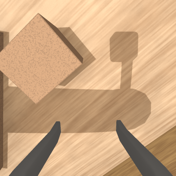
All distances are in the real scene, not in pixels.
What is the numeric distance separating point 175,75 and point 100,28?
0.139 metres

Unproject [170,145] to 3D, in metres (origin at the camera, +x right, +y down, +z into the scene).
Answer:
(0.322, 0.224, 0.534)

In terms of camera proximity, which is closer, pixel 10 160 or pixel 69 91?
pixel 69 91

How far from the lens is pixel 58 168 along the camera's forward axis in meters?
0.260

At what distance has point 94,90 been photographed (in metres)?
0.219

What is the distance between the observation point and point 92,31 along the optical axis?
0.195 m

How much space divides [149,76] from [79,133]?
0.152 meters

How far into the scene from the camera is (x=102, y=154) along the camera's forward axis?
25.3 centimetres

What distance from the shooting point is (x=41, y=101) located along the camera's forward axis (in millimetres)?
222

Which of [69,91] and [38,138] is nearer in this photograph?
[69,91]

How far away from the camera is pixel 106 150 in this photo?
0.824ft

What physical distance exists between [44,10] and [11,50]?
9.8 centimetres

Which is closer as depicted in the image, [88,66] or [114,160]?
[88,66]

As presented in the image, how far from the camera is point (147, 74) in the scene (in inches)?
8.41

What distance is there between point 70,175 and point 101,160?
2.66 inches

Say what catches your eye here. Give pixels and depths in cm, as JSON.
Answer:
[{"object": "box", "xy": [38, 59], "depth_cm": 12.3}]

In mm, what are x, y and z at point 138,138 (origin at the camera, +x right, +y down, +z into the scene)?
(91, 91, 245)

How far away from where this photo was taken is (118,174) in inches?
23.37
